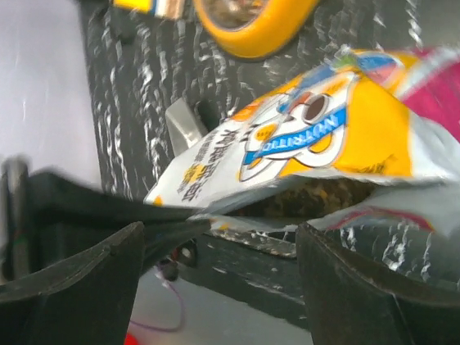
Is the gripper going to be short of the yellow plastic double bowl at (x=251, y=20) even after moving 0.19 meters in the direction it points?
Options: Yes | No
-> Yes
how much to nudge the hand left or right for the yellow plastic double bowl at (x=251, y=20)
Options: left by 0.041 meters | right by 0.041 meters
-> right by 0.041 meters
